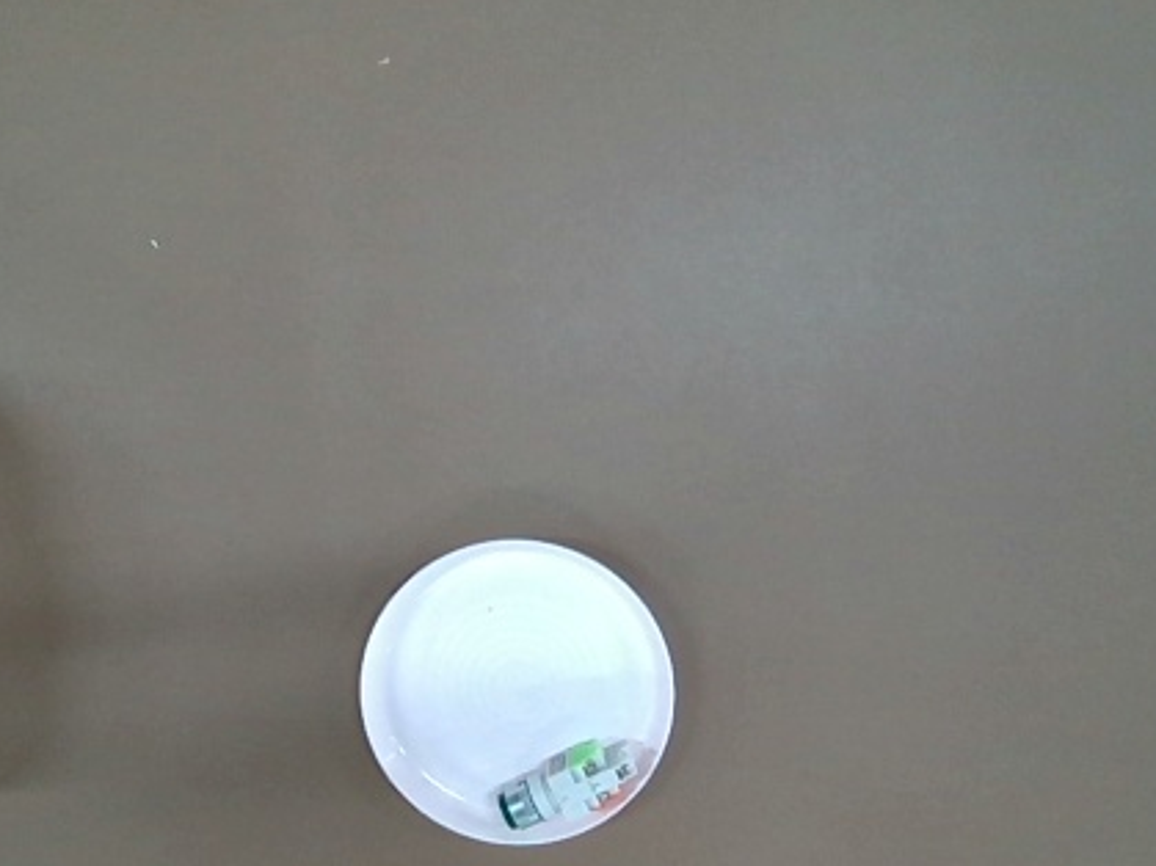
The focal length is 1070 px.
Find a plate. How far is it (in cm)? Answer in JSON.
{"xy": [514, 655], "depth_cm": 63.7}
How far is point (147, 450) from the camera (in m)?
0.632
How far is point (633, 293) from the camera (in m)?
0.604
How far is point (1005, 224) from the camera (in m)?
0.588
